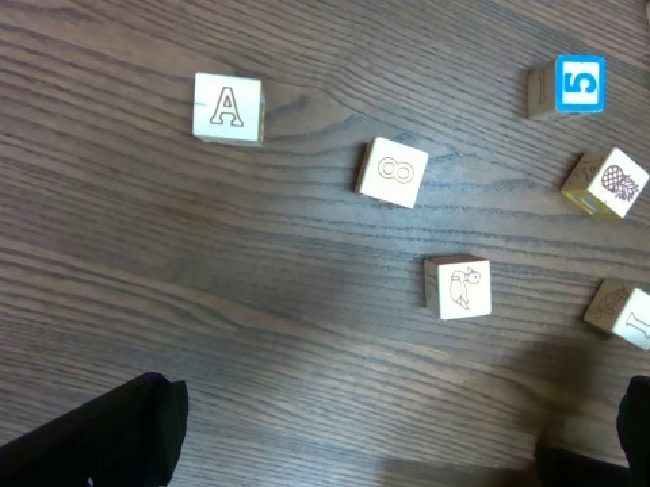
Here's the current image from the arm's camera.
Query: How far should the end effector advance along its axis to be level with the white-faced cube at [457, 275]? Round it.
Result: 14 cm
Query: lateral delta fingertips to the owl cube at [607, 181]
Round it.
Result: 13 cm to the right
Query: The white-faced cube at [457, 275], left of the hand or right of it?
Result: Right
Query: How much farther forward along the tool axis is the owl cube at [607, 181] than the fingertips? Round it.
Result: 17 cm
